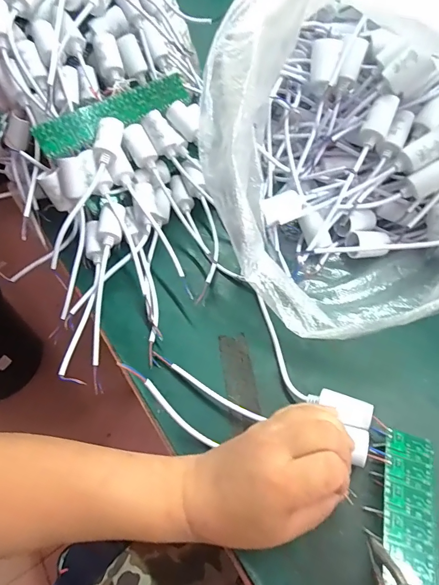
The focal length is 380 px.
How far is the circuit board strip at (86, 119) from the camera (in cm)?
46.2
